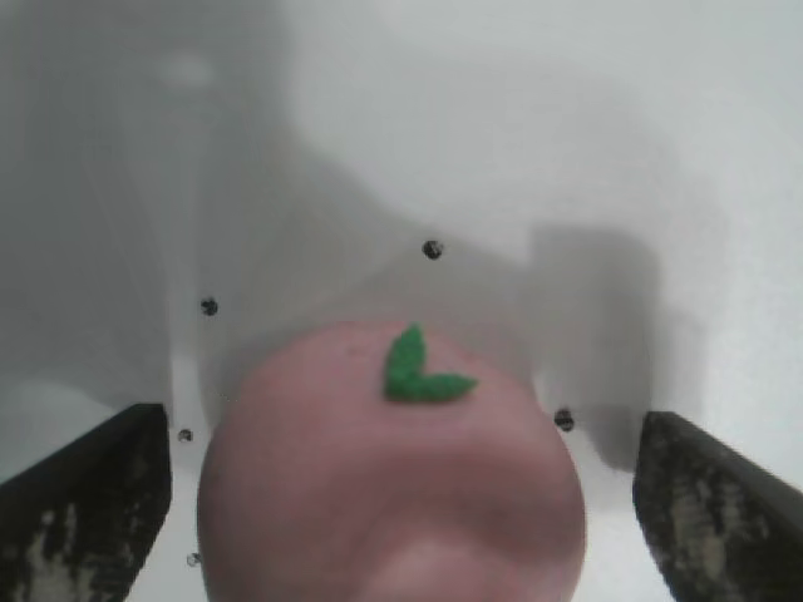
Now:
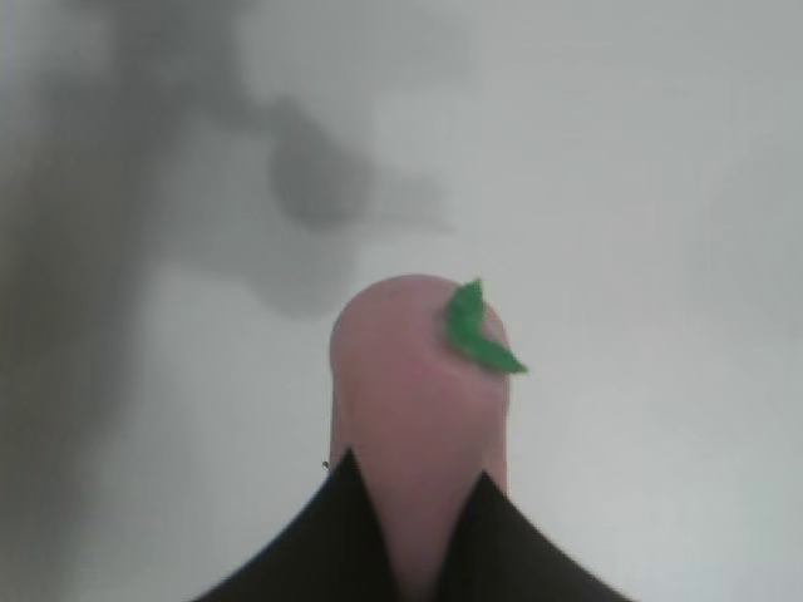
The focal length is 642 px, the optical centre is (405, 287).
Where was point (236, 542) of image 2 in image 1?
out of view
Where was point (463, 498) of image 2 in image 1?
on the gripper
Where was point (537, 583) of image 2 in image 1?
on the gripper
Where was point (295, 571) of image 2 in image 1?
on the gripper
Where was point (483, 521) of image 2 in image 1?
on the gripper
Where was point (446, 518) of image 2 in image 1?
on the gripper
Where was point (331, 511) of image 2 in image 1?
on the gripper
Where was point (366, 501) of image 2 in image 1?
on the gripper
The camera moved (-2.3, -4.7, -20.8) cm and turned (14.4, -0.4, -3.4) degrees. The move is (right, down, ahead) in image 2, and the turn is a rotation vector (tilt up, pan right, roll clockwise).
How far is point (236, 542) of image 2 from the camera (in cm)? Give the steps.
Same point in image 1: out of view, so can't triangulate
Estimated depth ≈ 27.8 cm
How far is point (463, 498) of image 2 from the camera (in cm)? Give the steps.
Same point in image 1: it moves with the camera, so can't triangulate
Estimated depth ≈ 8.6 cm
